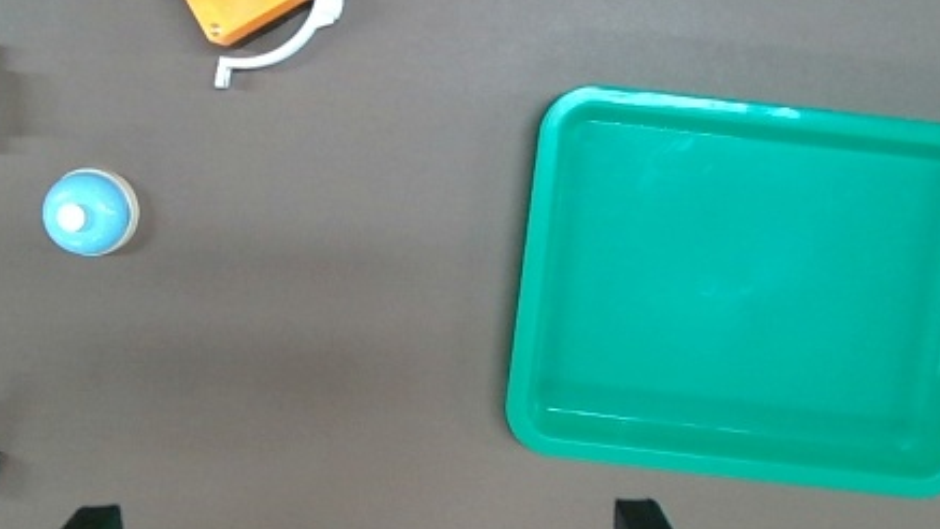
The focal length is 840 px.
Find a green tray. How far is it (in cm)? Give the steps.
Position in the image: (760, 287)
Edge pixels: (745, 475), (787, 108)
Apparent span = √((787 − 745)² + (475 − 108)²) = 369 px
True span ≈ 25.9 cm
Distance = focal length × true span ÷ apparent span = 840 × 25.9 ÷ 369 = 59.0 cm
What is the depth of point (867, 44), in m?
0.578
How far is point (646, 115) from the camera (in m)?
0.575
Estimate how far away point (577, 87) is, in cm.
59.0
